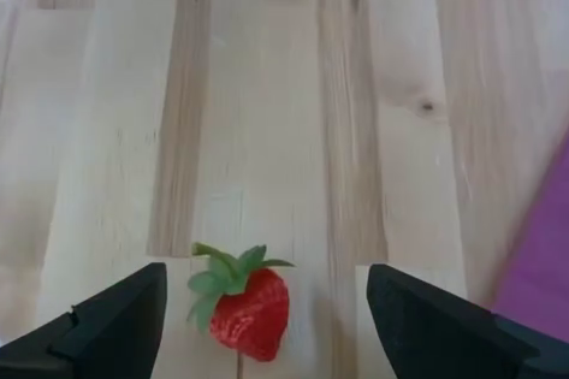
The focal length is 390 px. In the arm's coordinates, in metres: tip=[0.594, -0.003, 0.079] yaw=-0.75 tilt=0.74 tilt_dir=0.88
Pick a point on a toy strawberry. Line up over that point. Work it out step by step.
Toy strawberry: at (250, 313)
Spot straight below the gripper: (267, 297)
Gap right in the picture ~ -0.006 m
Gap up in the picture ~ -0.005 m
Picture right, in the arm's axes = (cos(yaw), sin(yaw)) = (cos(-0.75), sin(-0.75)) = (0.732, -0.682)
Picture up, in the arm's axes = (-sin(yaw), cos(yaw)) = (0.682, 0.732)
Move = gap right * picture right + gap up * picture up = -0.006 * (0.732, -0.682) + (-0.005) * (0.682, 0.732) = (-0.008, 0.000) m
New position = tip + move = (0.594, -0.003) + (-0.008, 0.000) = (0.586, -0.003) m
Distance to move = sqrt((-0.008)**2 + 0.000**2) = 0.008 m
Lined up already (within 0.02 m)? 0.008 < 0.02, so yes
